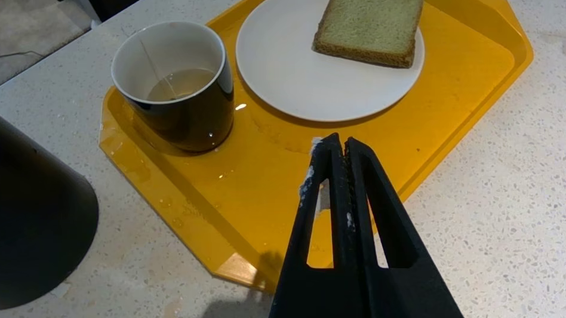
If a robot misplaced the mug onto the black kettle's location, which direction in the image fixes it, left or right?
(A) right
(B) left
(A)

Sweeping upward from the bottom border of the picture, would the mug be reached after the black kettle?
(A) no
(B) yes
(B)

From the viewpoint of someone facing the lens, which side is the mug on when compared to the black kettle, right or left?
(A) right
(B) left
(B)

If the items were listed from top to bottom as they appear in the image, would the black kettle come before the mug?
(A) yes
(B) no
(B)

